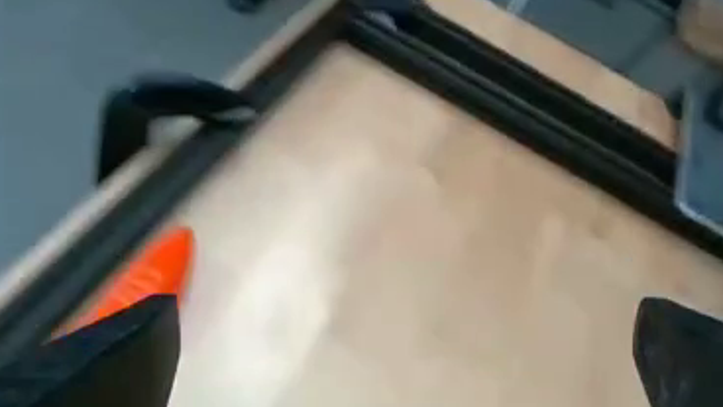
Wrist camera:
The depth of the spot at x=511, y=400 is 33 centimeters.
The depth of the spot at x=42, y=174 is 128 centimeters.
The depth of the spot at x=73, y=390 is 7 centimeters.
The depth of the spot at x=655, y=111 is 57 centimeters.
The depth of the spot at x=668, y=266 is 44 centimeters.
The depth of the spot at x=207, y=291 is 31 centimeters.
